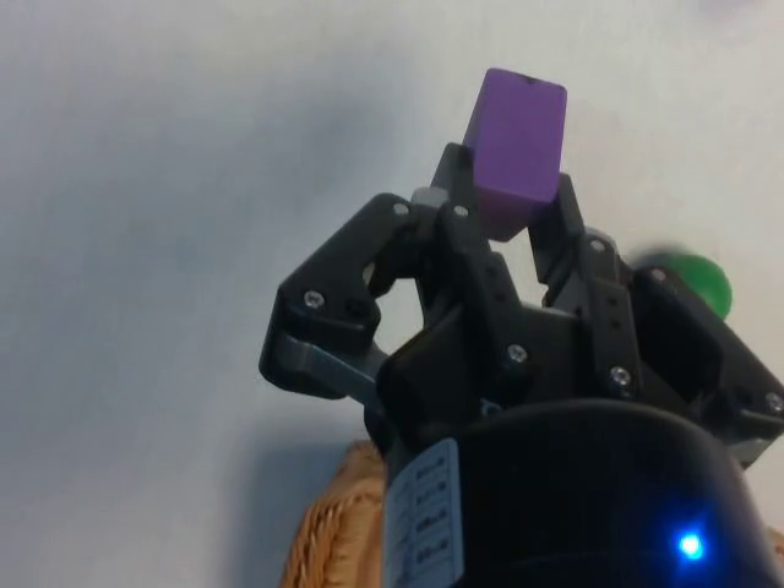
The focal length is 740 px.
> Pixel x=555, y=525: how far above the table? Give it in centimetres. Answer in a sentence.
It's 27 centimetres up.
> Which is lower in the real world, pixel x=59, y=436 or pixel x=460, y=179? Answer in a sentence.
Pixel x=59, y=436 is lower.
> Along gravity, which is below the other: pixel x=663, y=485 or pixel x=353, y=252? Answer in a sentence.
Pixel x=353, y=252 is lower.
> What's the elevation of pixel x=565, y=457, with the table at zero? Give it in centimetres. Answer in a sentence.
Its height is 26 centimetres.
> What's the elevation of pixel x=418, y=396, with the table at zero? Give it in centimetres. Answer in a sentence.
Its height is 23 centimetres.
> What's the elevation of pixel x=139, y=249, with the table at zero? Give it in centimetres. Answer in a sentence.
Its height is 0 centimetres.
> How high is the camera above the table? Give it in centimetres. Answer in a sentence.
It's 34 centimetres up.
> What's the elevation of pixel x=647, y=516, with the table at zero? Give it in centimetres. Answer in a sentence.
Its height is 27 centimetres.
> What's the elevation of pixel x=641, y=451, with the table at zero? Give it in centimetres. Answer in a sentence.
It's 26 centimetres up.
